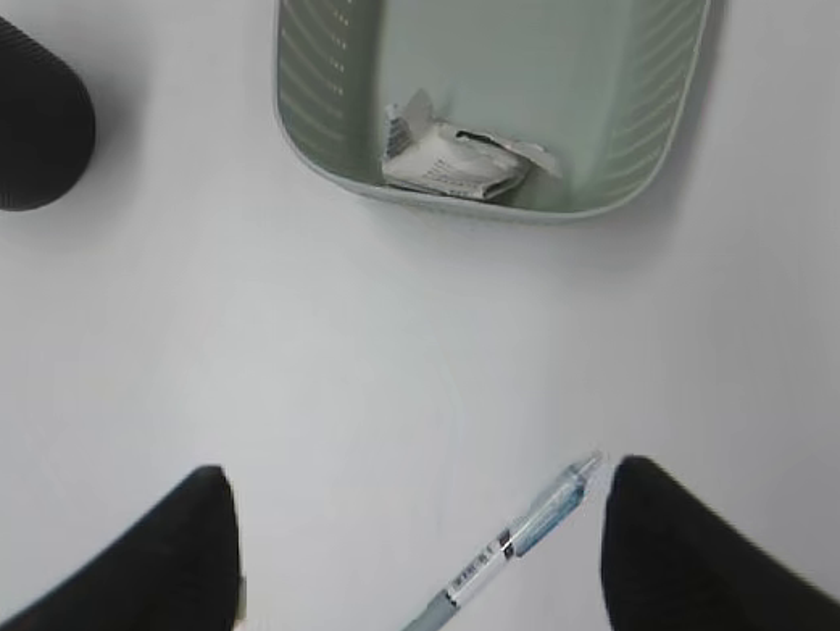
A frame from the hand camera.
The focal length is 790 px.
Find the left/right offset of the pen at (565,493) relative to the tips of the gripper. A rough figure will do.
=> My estimate is 7 cm to the right.
Hey, is the hand aimed at the basket at (586,79) to within about 4.6 cm? (yes/no)
=> No
How far in front of the end effector tip, along its axis, is the pen at (565,493)? A rough figure will do.
=> Estimated 20 cm.
Guess how far the basket at (586,79) is from the lens. A rough figure will do.
=> Looks like 36 cm.
